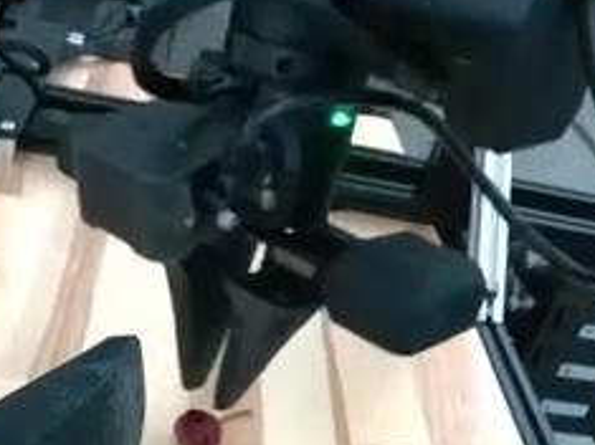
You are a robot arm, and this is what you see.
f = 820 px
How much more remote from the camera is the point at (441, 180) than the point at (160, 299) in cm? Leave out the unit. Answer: 14.2
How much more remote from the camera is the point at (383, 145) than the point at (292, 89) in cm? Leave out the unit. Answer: 42.4
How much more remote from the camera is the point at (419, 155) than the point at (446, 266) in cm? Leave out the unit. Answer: 41.5
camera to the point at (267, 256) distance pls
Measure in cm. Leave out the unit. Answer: 31.3
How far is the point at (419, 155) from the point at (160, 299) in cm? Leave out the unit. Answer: 32.2
